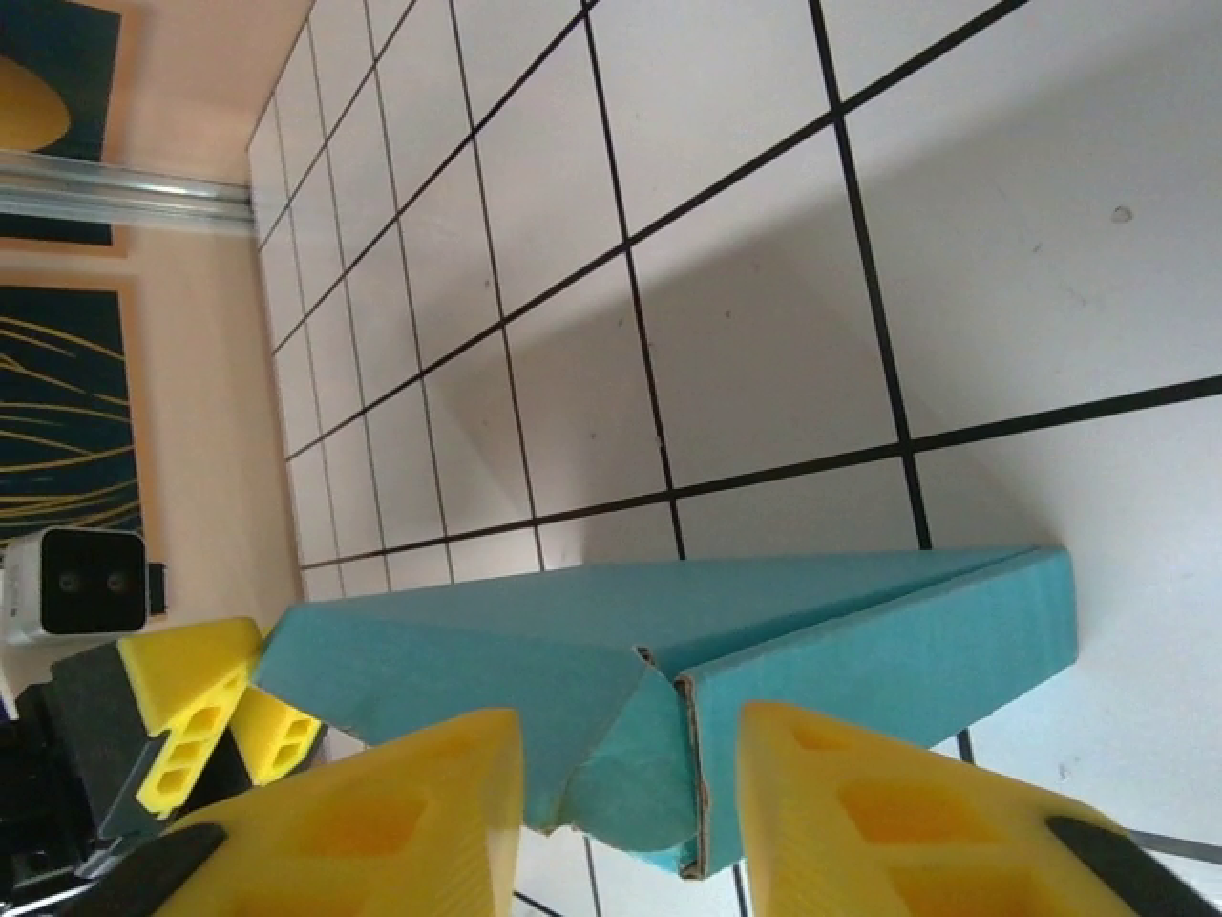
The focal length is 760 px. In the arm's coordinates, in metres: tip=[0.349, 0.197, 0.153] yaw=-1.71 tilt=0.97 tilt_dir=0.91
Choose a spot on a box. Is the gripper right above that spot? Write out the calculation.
Box: pixel (571, 669)
Going straight down, the gripper lands at: (829, 676)
Error right in the image ≈ -0.023 m
Error up in the image ≈ 0.003 m
Image right, in the arm's axes = (cos(yaw), sin(yaw)) = (cos(-1.71), sin(-1.71)) = (-0.139, -0.990)
Image up, in the arm's axes = (-sin(yaw), cos(yaw)) = (0.990, -0.139)
Move = error right * image right + error up * image up = -0.023 * (-0.139, -0.990) + 0.003 * (0.990, -0.139) = (0.006, 0.022) m
New position = tip + move = (0.349, 0.197) + (0.006, 0.022) = (0.355, 0.219) m
Distance to move = sqrt(0.006^2 + 0.022^2) = 0.023 m
Lined up (within 0.02 m)? 0.023 >= 0.02, so no
